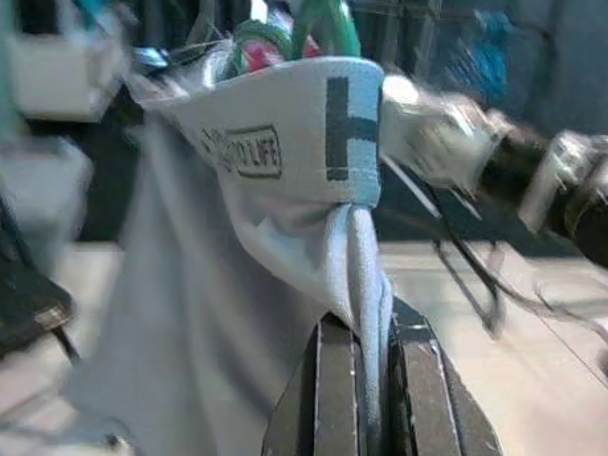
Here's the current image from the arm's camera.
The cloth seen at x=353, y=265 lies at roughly 95 mm from the camera.
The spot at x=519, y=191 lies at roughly 404 mm from the camera.
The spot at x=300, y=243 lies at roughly 111 mm from the camera.
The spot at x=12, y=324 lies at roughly 924 mm from the camera.
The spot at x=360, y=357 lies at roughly 80 mm from the camera.
